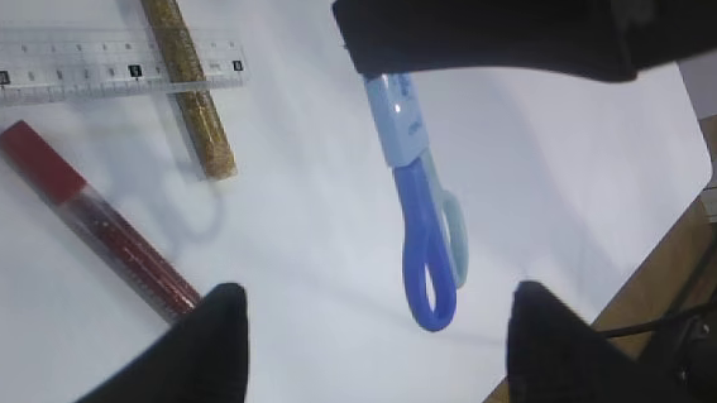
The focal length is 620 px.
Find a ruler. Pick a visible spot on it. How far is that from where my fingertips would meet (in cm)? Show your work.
Where the fingertips would meet: pixel (380, 324), depth ≈ 12.0 cm
Ruler: pixel (29, 65), depth ≈ 23.4 cm
Ahead = object depth − fingertip depth = 23.4 − 12.0 = 11.4 cm
Right of the fingertips ≈ -12.9 cm
Down from the fingertips ≈ -6.8 cm
Straight-line distance = √(ahead² + right² + down²) = √(11.4² + (-12.9)² + (-6.8)²) = 18.5 cm
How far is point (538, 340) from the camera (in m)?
0.101
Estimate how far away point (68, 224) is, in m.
0.237
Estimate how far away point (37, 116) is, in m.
0.239
